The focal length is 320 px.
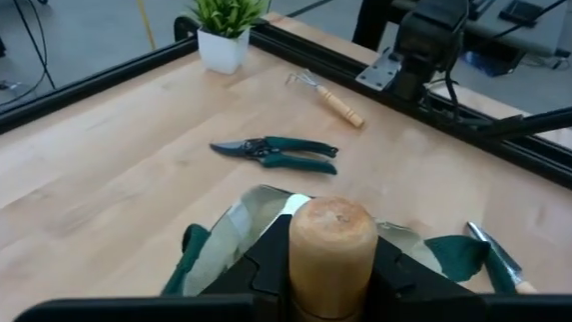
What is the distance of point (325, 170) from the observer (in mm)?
413

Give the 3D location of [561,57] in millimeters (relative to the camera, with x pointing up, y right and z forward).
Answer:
(988, 2636, 3155)

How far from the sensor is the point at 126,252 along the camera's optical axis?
0.998ft

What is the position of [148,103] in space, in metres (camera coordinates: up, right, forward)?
(0.084, -0.203, 0.471)

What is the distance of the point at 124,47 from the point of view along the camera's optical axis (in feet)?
7.553

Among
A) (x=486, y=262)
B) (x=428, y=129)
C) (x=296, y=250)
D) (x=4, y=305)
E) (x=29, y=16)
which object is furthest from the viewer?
(x=29, y=16)

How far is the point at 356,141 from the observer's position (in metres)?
0.477

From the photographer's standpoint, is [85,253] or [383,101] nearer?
[85,253]

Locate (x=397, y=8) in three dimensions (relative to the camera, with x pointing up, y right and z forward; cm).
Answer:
(36.9, 27.1, 79.6)

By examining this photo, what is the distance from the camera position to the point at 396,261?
0.231ft

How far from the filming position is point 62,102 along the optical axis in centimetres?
43.7

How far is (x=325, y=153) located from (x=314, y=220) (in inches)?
14.79

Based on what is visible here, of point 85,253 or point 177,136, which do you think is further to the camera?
point 177,136

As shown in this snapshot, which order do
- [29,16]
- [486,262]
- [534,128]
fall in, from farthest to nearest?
[29,16] > [534,128] > [486,262]

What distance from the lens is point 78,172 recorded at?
36.4cm

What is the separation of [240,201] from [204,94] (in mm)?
356

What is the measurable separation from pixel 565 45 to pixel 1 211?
458.3 cm

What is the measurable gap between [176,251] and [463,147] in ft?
1.444

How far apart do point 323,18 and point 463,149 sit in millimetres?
2932

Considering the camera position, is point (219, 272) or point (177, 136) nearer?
point (219, 272)

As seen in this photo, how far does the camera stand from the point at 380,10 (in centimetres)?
82.7

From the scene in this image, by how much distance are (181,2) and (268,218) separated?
11.076 ft

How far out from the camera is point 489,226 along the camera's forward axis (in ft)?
1.294
